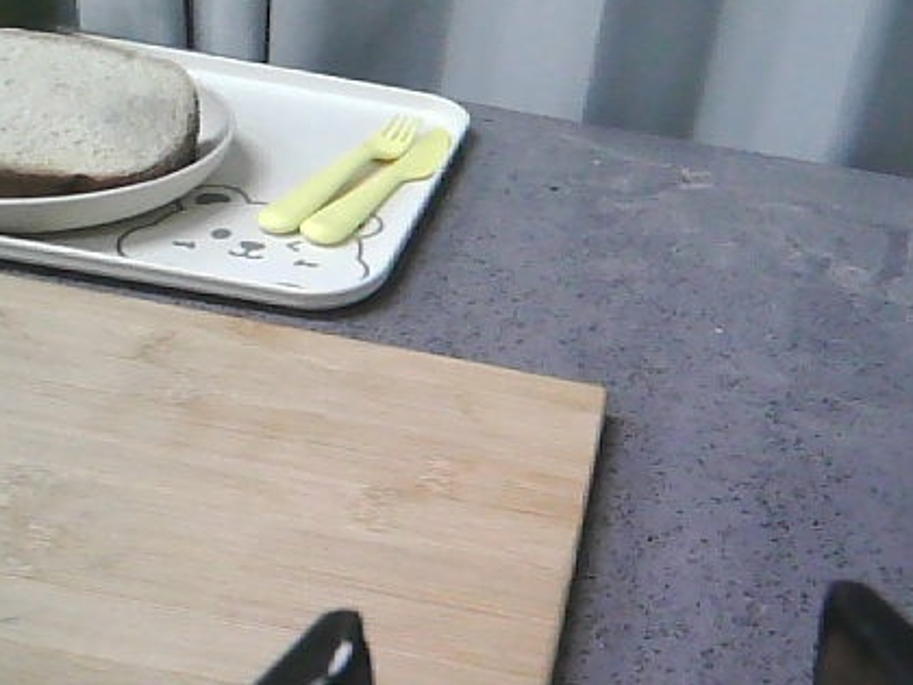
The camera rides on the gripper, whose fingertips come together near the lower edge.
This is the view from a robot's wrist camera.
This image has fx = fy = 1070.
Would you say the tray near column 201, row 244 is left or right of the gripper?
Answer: Relative to the end effector, the tray near column 201, row 244 falls on the left.
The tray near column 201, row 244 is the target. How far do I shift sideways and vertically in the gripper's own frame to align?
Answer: To line the gripper up with the tray near column 201, row 244 in its own frame, it should move 0.185 m left and 0.045 m down.
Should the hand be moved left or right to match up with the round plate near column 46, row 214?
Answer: Aligning the TCP with the round plate near column 46, row 214 requires a shift to the left.
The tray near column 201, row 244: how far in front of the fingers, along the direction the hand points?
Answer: The approach depth from the fingertips to the tray near column 201, row 244 is about 0.397 m.
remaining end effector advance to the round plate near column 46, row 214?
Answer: The fingertips would draw even with the round plate near column 46, row 214 after a forward move of 0.366 m.
